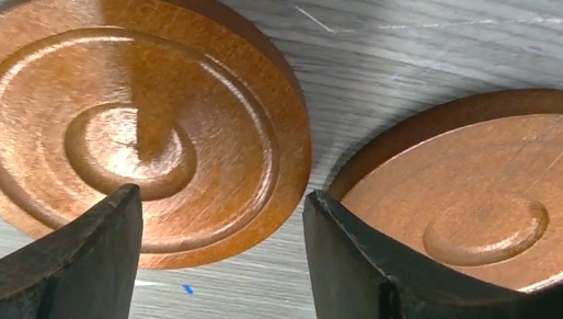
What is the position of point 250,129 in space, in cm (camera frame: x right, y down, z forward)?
(-0.9, -0.8, 13.3)

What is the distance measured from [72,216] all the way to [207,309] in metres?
0.093

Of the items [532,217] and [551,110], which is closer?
[551,110]

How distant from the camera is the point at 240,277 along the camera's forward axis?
205 millimetres

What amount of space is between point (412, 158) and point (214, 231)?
0.226 feet

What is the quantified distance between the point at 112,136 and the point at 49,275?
66 millimetres

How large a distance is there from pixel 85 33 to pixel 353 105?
7.7 cm

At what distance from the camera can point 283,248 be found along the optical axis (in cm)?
19.0

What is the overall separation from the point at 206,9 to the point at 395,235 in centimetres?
10.4

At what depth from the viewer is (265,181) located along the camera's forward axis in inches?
5.77

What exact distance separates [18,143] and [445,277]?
0.393 feet

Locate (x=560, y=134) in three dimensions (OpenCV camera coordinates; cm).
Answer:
(7.7, -0.7, 14.0)

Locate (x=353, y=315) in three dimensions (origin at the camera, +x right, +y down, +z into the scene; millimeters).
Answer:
(13, 29, 92)

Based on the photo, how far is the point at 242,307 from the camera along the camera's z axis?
22.3cm

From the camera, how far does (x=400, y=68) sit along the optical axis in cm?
13.3

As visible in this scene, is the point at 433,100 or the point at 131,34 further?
the point at 433,100

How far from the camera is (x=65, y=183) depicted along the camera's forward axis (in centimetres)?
14.5

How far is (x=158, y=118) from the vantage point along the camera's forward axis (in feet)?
0.428

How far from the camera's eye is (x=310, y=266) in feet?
0.447

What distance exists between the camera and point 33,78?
11.9cm

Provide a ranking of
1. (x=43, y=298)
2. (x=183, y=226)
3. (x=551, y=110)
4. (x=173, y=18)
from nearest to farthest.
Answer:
(x=43, y=298)
(x=173, y=18)
(x=551, y=110)
(x=183, y=226)

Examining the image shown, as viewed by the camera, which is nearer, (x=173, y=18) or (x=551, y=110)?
(x=173, y=18)

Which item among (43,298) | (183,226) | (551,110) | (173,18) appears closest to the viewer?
(43,298)
